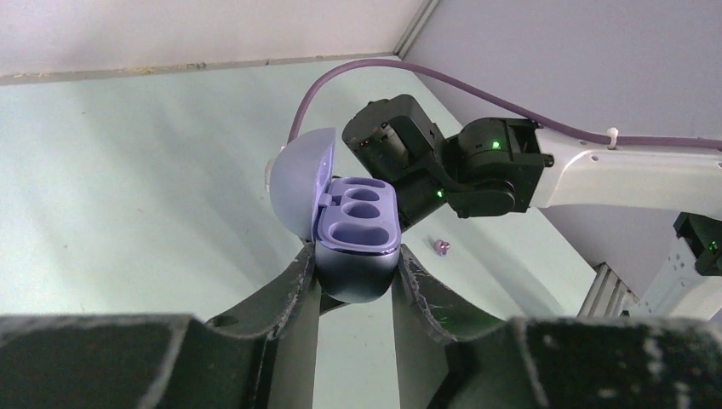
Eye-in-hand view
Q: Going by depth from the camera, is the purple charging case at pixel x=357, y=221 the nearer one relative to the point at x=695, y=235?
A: yes
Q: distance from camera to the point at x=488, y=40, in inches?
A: 33.2 in
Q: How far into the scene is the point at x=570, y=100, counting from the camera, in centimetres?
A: 77.8 cm
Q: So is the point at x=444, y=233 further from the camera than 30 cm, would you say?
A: yes
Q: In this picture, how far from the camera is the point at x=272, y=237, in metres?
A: 0.473 m
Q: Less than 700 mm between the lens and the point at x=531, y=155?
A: yes
